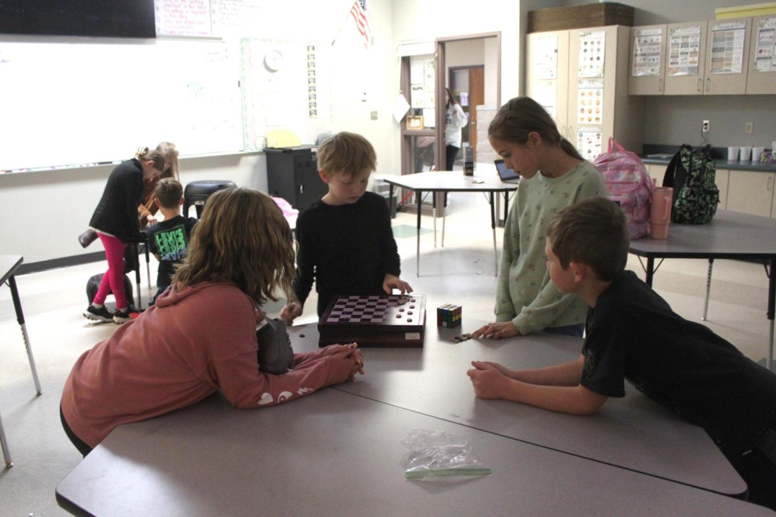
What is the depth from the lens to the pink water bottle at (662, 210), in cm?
300.4
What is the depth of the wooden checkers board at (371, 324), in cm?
173.3
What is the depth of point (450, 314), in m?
1.872
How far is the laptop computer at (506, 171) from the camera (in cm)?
514.8
